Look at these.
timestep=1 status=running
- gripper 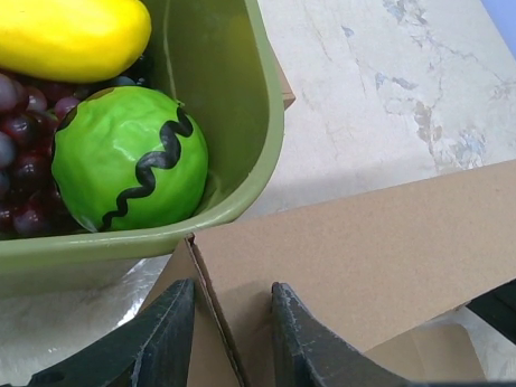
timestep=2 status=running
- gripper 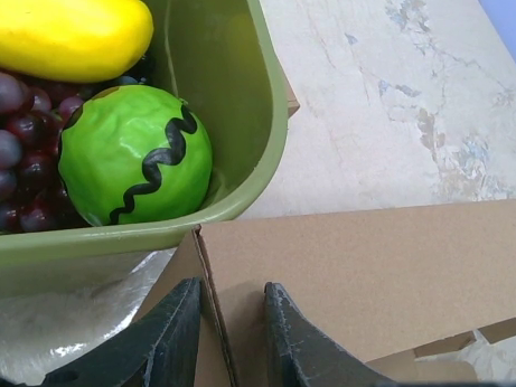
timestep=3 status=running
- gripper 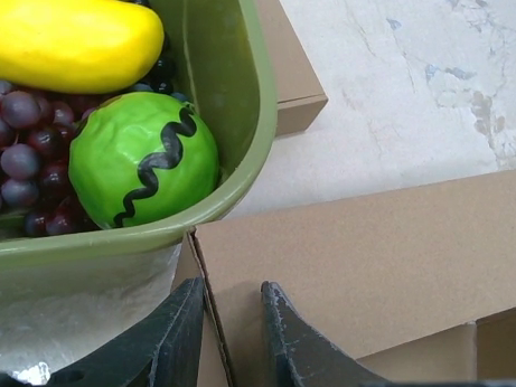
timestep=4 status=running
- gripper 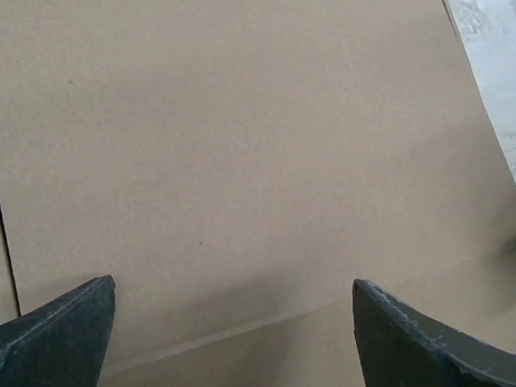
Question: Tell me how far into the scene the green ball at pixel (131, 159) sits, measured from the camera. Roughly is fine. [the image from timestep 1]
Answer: That's 8 inches.

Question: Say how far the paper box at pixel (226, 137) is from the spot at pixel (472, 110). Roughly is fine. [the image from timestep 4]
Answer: 6 inches

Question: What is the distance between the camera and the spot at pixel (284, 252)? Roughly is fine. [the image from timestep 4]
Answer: 7 inches.

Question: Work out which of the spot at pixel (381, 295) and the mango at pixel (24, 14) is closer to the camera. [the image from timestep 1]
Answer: The spot at pixel (381, 295), I think.

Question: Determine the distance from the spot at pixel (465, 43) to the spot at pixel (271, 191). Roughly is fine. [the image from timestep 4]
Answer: They're about 11 inches apart.

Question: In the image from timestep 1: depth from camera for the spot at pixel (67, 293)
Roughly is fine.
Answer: The spot at pixel (67, 293) sits about 11 inches away.

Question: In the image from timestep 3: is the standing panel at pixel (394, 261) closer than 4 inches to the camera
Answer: no

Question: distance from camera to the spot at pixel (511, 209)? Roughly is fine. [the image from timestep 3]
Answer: Approximately 8 inches.

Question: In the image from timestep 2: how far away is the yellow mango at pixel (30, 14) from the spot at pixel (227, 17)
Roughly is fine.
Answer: Looks like 4 inches.

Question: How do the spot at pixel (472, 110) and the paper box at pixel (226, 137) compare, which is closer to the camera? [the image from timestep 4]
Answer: The nearer one is the paper box at pixel (226, 137).

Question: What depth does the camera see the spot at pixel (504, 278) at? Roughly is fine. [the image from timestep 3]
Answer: About 7 inches from the camera.

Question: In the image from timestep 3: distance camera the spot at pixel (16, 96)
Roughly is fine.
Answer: Around 9 inches.

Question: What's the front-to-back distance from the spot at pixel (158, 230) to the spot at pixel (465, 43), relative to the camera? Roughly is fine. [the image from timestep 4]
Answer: My estimate is 8 inches.

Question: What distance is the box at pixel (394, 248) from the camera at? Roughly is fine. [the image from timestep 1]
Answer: It's 7 inches away.

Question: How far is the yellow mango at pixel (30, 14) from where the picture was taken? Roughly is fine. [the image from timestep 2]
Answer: 9 inches or so.

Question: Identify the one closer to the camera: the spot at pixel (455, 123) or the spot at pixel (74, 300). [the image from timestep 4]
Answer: The spot at pixel (74, 300) is closer to the camera.

